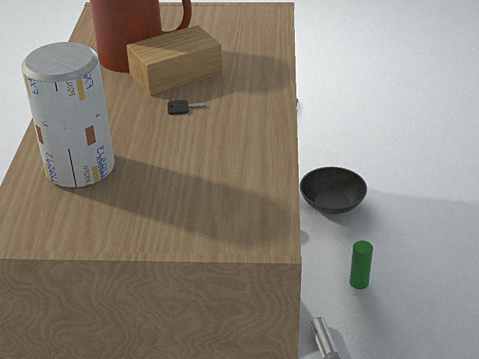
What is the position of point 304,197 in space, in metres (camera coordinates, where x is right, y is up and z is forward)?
(0.097, -0.027, 1.123)

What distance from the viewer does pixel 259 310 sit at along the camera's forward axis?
2.154ft

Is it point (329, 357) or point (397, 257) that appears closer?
point (329, 357)

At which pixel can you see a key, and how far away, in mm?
(182, 107), 802 mm

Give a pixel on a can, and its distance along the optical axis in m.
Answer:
(69, 113), 0.648 m

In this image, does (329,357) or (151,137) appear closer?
(151,137)

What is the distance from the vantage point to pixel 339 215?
1.133m

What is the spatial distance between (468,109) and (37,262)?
946 millimetres

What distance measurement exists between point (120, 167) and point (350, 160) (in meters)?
0.593

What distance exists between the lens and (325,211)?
43.64 inches

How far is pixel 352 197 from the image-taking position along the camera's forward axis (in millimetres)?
1155

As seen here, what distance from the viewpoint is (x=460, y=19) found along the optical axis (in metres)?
1.631

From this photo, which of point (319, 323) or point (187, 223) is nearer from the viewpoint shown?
point (187, 223)

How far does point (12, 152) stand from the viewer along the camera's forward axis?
127.9cm

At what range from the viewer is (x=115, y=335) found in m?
0.686

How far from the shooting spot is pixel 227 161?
2.398 ft

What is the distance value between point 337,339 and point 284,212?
33.7 centimetres

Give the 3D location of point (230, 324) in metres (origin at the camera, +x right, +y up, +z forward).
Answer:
(-0.008, -0.130, 0.670)

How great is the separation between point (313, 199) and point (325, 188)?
34 millimetres
